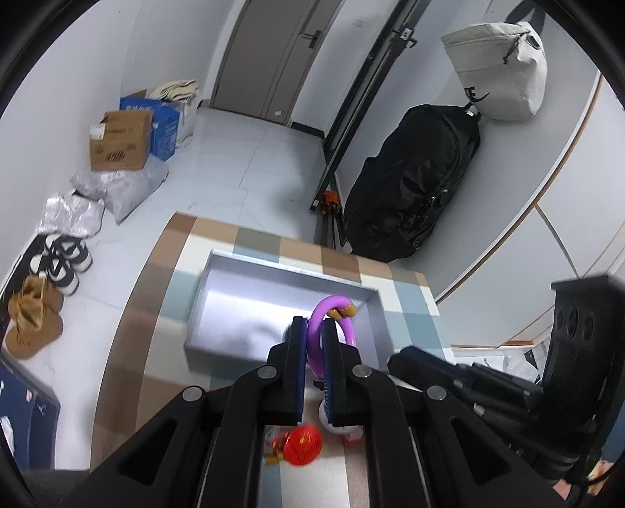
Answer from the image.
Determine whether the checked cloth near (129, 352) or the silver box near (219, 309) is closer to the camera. The checked cloth.
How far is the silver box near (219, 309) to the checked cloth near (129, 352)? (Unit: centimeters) 10.7 cm.
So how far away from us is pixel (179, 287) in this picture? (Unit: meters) 0.232 m.
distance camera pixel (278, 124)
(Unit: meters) 2.082 m.
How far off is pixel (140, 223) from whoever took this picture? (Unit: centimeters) 74.7 cm.
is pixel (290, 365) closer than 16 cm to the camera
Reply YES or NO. YES.
